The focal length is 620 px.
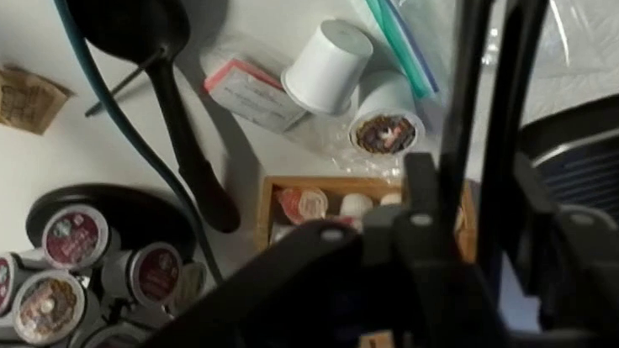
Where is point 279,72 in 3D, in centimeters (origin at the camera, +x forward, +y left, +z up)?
(41.8, 2.0, 6.9)

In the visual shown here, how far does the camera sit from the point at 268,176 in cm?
49.7

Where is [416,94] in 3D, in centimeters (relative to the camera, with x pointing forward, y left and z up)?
(39.9, -7.1, 5.2)

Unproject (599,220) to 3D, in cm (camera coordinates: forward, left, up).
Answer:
(12.6, -6.1, -1.0)

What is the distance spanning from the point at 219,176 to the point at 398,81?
0.179 meters

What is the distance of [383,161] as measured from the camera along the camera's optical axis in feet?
1.493

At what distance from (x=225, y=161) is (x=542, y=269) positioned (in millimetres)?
377

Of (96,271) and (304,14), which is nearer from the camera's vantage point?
(304,14)

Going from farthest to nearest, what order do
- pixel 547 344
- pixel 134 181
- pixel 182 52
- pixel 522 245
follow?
pixel 134 181, pixel 182 52, pixel 522 245, pixel 547 344

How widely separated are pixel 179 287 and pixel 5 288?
0.401 ft

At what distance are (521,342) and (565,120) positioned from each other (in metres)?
0.357

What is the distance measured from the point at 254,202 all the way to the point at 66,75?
0.569ft

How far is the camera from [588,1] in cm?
35.8

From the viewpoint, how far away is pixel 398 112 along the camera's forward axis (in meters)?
0.383

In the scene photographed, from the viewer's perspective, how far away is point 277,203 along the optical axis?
1.627 ft

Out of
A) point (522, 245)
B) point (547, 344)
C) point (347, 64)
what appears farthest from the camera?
point (347, 64)

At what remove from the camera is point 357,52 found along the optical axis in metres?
0.371

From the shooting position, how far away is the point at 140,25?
36.5 centimetres

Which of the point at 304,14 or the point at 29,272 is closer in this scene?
the point at 304,14

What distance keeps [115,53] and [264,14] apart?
93 millimetres

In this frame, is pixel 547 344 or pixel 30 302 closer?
pixel 547 344

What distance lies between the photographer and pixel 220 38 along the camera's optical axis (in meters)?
0.403

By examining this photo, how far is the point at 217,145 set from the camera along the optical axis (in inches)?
18.86
